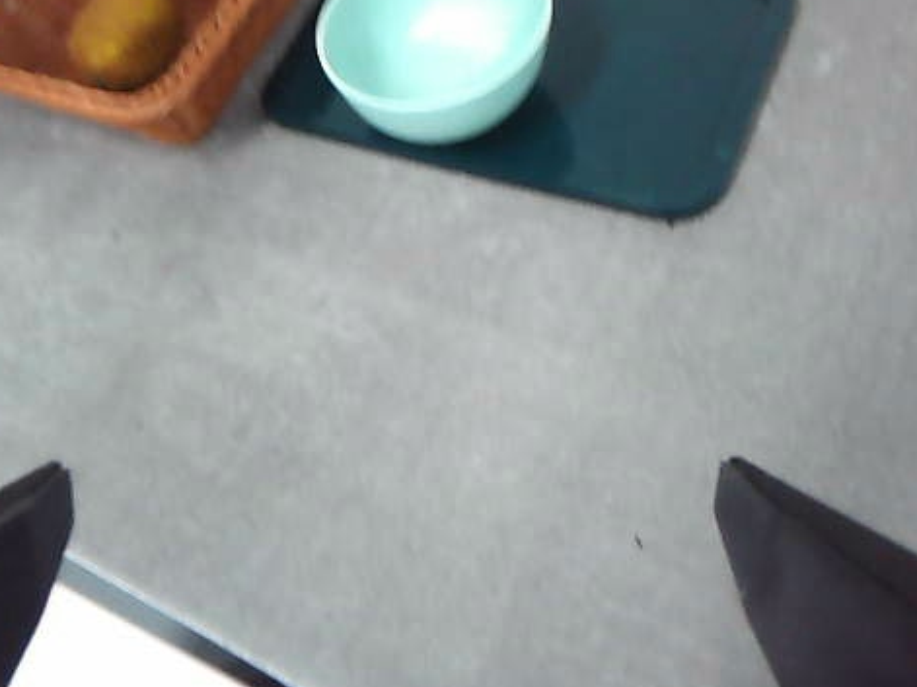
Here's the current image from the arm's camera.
fingertip-to-dark teal plate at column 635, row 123 lateral offset (cm; positive means right) ... +12
gap fingertips the mint-green bowl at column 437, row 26 (cm) ... 41
the dark teal plate approach depth from fingertips (cm) ... 34
